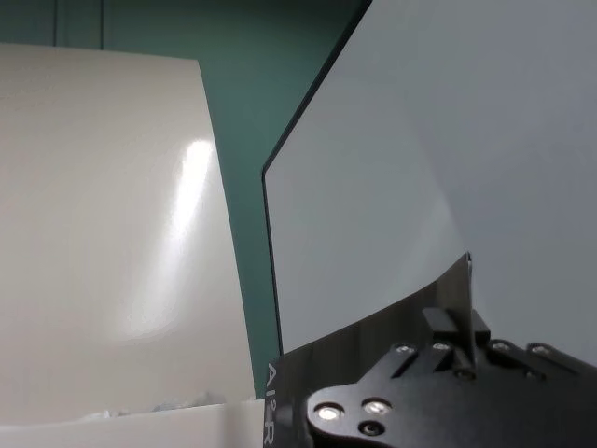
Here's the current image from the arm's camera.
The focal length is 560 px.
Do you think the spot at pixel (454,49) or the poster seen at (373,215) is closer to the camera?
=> The spot at pixel (454,49)
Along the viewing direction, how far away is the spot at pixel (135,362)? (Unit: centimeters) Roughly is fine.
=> Approximately 117 cm
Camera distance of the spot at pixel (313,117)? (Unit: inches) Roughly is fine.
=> Approximately 31 in
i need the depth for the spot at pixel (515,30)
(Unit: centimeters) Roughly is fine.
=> Approximately 44 cm
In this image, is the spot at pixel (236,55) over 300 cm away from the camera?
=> Nope
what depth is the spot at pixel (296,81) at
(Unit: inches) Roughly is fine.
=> Approximately 79 in
